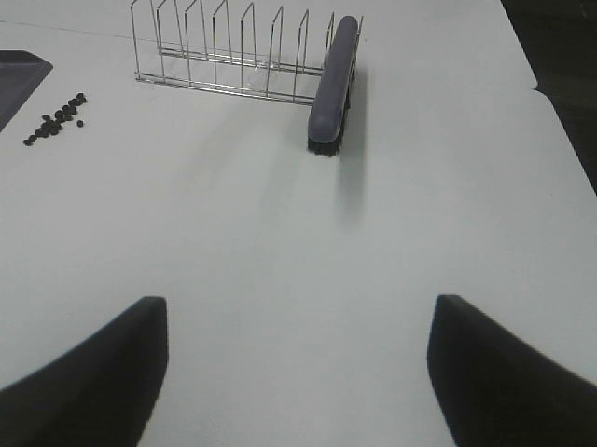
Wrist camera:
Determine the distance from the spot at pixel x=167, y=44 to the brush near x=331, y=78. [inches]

~13.0 in

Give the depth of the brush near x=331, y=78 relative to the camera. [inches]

21.4 in or so.

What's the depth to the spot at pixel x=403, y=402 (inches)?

Roughly 14.1 in from the viewpoint.

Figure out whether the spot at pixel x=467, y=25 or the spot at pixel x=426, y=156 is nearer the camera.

Should be the spot at pixel x=426, y=156.

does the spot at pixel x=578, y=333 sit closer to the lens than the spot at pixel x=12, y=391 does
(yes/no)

No

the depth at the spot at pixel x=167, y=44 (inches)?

I'd say 29.1 in.

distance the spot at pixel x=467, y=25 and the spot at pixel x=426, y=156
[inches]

It comes to 16.8 in.

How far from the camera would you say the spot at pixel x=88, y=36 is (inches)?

28.9 in, roughly.

